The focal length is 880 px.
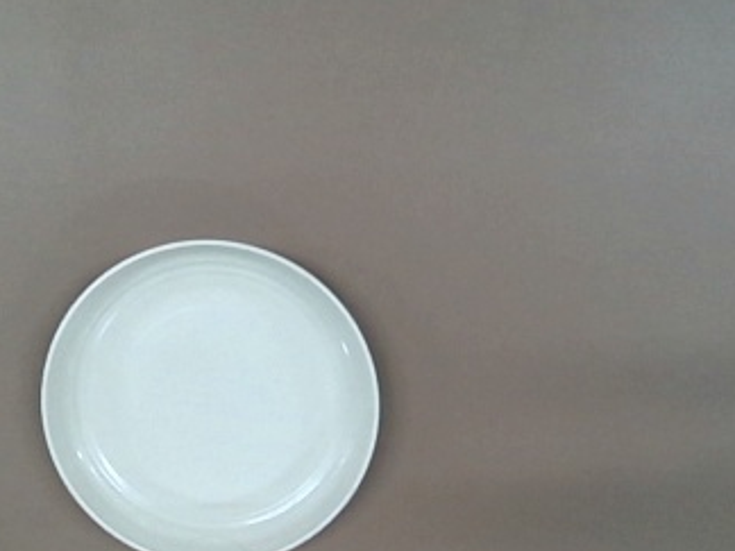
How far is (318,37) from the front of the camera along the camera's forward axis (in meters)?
0.51

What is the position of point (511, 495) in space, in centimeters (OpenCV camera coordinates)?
(9.0, 13.8, 54.8)

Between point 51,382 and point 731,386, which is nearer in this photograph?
point 51,382

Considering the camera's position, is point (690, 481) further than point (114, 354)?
Yes

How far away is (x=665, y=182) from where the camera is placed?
53.6cm

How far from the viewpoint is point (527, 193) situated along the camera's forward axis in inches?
20.88

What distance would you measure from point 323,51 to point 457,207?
0.12 metres

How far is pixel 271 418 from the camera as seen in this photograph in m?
0.53

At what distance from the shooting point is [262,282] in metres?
0.52

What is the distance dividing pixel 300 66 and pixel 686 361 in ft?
0.95

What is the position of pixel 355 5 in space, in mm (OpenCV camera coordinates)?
(-8, -149, 512)

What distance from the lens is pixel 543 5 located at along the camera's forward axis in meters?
0.52

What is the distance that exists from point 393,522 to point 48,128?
0.32m

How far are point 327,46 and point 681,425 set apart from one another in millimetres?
312

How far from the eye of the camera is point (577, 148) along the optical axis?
53.0 cm

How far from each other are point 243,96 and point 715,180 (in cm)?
27.8

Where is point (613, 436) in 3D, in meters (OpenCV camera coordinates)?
(0.151, 0.100, 0.549)

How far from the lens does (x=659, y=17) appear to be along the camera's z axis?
0.53 metres

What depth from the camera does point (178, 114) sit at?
510 millimetres

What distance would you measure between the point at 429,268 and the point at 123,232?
18.2cm

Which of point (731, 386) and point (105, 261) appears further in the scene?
point (731, 386)
